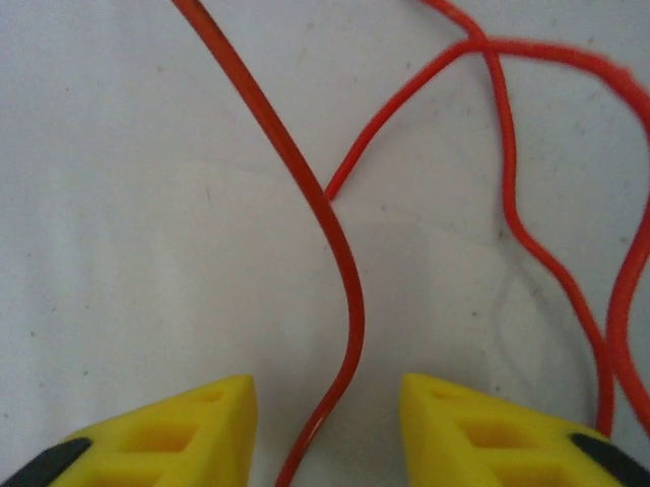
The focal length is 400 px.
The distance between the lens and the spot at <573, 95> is 3.7in.
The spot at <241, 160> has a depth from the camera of 4.1in.
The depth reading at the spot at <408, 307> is 3.8in.
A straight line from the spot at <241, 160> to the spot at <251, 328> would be 1.7in long.
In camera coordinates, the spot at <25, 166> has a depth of 4.4in.
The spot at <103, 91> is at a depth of 4.4in.
